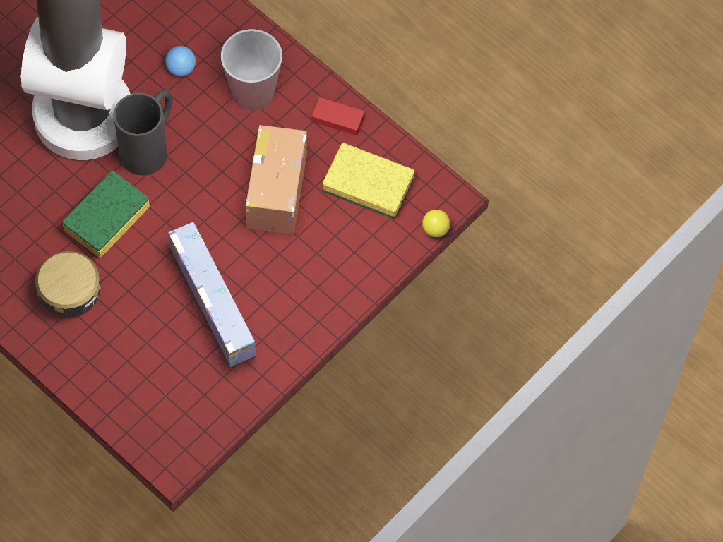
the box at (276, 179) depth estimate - 3.16 meters
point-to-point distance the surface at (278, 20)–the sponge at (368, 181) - 1.01 meters
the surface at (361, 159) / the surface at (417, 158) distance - 0.08 meters
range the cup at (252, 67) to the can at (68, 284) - 0.42 meters
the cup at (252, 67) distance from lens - 3.29 meters
